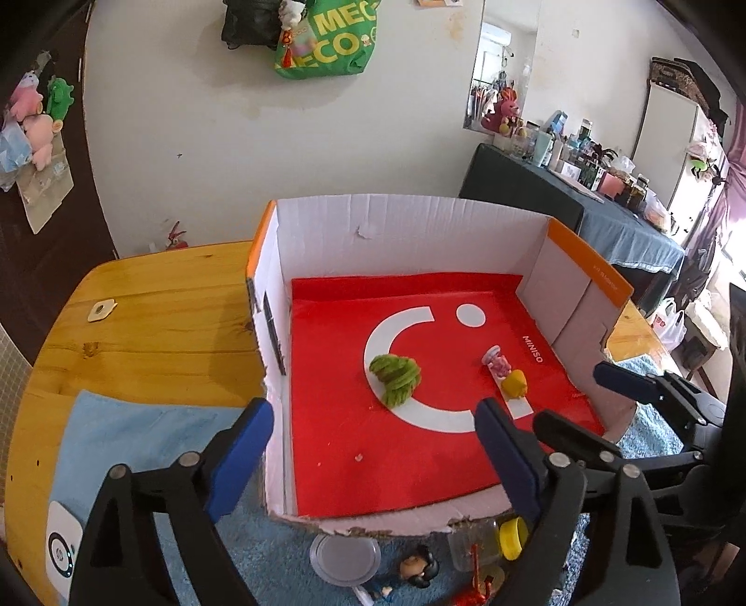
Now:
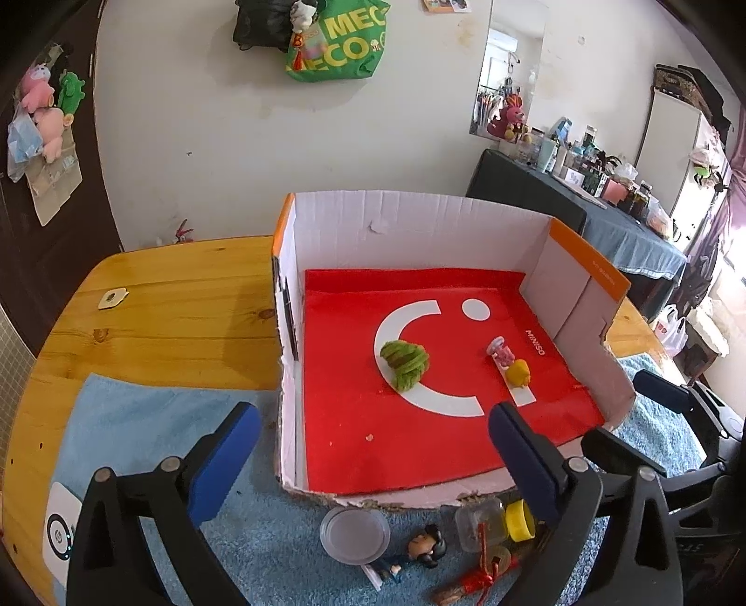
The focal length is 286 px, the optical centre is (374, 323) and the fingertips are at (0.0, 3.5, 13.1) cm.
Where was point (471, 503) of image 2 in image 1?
[462, 528]
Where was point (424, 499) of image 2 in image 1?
[415, 522]
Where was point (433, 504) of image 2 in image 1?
[423, 531]
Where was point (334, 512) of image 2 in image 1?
[323, 536]
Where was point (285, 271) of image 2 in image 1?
[264, 287]
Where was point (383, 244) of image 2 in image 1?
[372, 249]
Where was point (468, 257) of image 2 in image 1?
[463, 260]
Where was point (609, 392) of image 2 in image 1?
[610, 400]
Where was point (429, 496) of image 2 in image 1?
[420, 519]
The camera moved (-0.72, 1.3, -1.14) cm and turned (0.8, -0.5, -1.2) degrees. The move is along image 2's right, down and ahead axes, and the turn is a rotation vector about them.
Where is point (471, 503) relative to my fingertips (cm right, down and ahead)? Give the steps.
Same point in image 1: (462, 528)
Lens distortion: too large to triangulate
Depth ≈ 12.5 cm
Right of the camera ≈ 5.2 cm
Down from the camera ≈ 9.6 cm
Offset = (right, down, depth) − fingertips = (5.2, 9.6, 12.5) − (0.0, 3.5, 13.1) = (5.2, 6.1, -0.6) cm
Between the fingers? no
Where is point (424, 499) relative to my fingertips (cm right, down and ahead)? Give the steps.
Same point in image 1: (415, 522)
Lens distortion: too large to triangulate
Depth ≈ 13.8 cm
Right of the camera ≈ 2.9 cm
Down from the camera ≈ 9.9 cm
Offset = (right, down, depth) − fingertips = (2.9, 9.9, 13.8) − (0.0, 3.5, 13.1) = (2.9, 6.4, 0.7) cm
Between the fingers? no
